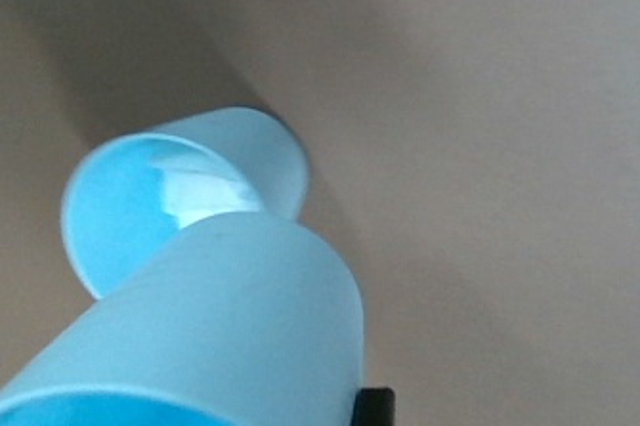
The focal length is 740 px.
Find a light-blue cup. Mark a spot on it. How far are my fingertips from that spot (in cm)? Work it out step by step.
Where the fingertips would meet: pixel (353, 423), depth ≈ 16.4 cm
Light-blue cup: pixel (234, 159), depth ≈ 26.1 cm
Forward = object depth - fingertip depth = 26.1 - 16.4 = 9.7 cm
Right of the fingertips ≈ -4.8 cm
Down from the fingertips ≈ -5.8 cm
Total distance = √(forward² + right² + down²) = √(9.7² + (-4.8)² + (-5.8)²) = 12.3 cm
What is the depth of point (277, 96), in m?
0.322
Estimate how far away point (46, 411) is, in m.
0.168
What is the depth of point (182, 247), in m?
0.170
